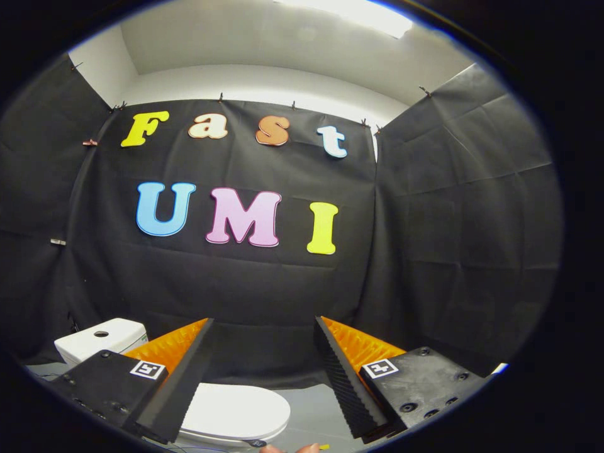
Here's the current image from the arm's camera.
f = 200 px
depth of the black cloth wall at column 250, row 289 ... 93.3 cm
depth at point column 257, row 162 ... 105.1 cm
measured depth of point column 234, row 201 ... 97.8 cm
